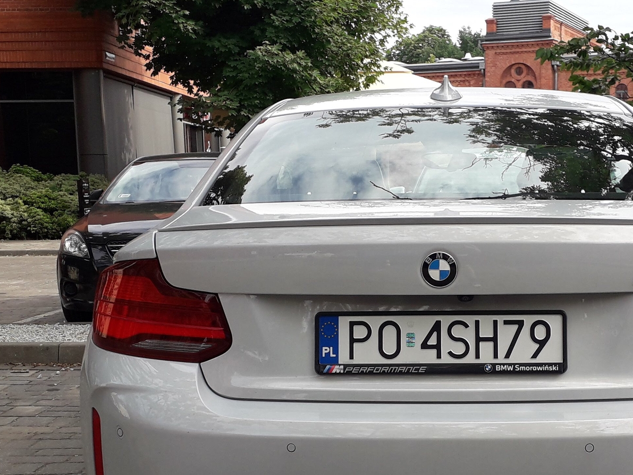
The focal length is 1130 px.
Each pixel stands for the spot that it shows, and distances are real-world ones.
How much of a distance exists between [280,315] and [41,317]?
8921 millimetres

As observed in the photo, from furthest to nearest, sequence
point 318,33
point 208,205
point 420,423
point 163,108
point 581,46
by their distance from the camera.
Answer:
1. point 163,108
2. point 318,33
3. point 581,46
4. point 208,205
5. point 420,423

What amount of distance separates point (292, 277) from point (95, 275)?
292 inches

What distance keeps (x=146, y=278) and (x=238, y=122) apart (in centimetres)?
2178

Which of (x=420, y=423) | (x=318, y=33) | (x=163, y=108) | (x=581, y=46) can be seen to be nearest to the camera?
(x=420, y=423)

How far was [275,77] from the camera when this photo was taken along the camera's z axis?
2394cm

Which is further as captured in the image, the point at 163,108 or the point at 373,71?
the point at 163,108

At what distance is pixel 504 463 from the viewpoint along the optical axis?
8.54 feet

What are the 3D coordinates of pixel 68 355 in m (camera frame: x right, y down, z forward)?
(-1.77, 0.85, 8.27)

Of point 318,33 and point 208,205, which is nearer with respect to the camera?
point 208,205

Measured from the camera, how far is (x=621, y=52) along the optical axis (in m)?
11.1

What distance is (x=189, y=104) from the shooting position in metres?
26.6

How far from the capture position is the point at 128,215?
10360mm

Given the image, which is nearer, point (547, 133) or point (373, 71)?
point (547, 133)

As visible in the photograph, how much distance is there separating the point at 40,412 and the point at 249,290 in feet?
14.1

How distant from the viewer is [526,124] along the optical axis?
3.66 m

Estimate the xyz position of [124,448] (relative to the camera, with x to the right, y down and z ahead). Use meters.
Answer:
(-0.49, 0.53, 2.89)

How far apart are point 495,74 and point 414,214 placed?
62.8 meters

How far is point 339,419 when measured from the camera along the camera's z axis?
8.81 feet

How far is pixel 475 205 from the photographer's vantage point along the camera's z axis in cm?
295

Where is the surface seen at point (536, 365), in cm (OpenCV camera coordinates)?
(53, 31, 271)

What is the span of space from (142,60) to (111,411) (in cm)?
2828

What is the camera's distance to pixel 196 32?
23.7 m
